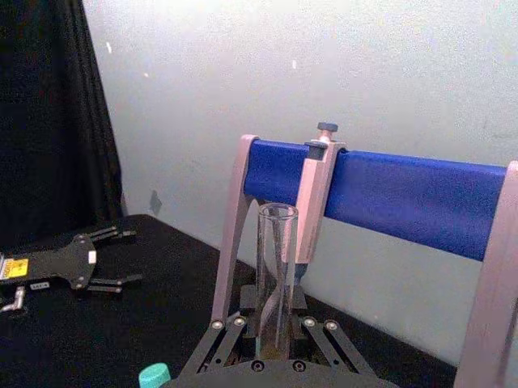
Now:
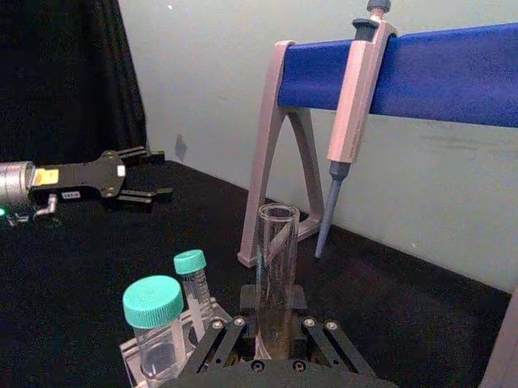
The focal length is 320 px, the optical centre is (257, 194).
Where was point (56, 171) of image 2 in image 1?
[25, 261]
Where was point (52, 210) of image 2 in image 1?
[19, 305]
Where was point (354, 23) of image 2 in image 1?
[307, 144]
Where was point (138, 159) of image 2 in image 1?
[110, 240]
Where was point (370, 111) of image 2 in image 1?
[324, 215]
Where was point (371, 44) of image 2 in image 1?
[321, 163]
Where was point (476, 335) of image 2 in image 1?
out of view
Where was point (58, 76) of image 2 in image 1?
[33, 134]
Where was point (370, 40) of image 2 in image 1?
[320, 159]
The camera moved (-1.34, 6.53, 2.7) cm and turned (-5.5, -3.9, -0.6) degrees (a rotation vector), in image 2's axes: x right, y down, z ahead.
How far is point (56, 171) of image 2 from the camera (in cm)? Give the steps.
In image 1: (25, 261)
Lens distortion: small
Without the rotation = (25, 261) rotated by (5.5, 3.9, 0.6) degrees = (59, 225)
Disparity in y = 225 - 171 = 54 px
Pixels from centre = 225 - 194 = 31 px
Depth = (focal length * move down - pixels from centre * move ahead) / disparity = (320 * 6.53 - 31 * 2.7) / 54 = (2089.6 - 83.7) / 54 = 2005.9 / 54 = 37.1 cm
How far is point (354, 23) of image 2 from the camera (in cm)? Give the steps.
In image 1: (307, 144)
Lens distortion: small
Without the rotation = (307, 144) rotated by (5.5, 3.9, 0.6) degrees = (332, 112)
Disparity in y = 112 - 23 = 89 px
Pixels from centre = 112 - 194 = -82 px
Depth = (focal length * move down - pixels from centre * move ahead) / disparity = (320 * 6.53 - (-82) * 2.7) / 89 = (2089.6 - (-221.4)) / 89 = 2311 / 89 = 26.0 cm
